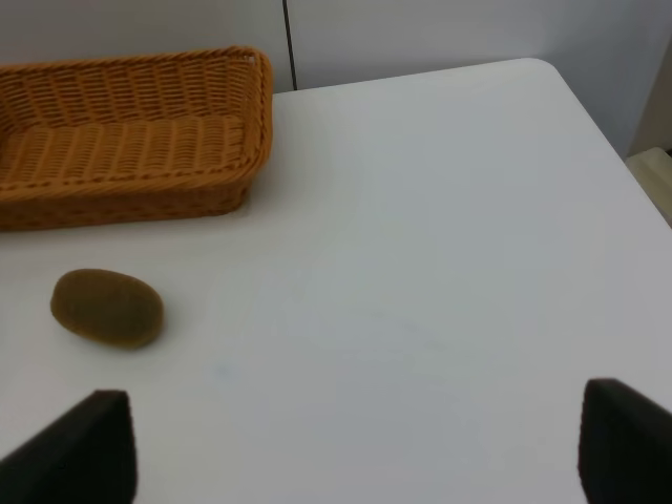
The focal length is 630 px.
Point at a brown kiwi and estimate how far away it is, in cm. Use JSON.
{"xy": [106, 306], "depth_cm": 43.0}
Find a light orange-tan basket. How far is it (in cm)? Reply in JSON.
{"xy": [126, 195], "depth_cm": 50.2}
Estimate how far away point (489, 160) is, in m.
0.58
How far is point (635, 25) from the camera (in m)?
0.68
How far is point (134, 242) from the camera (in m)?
0.54
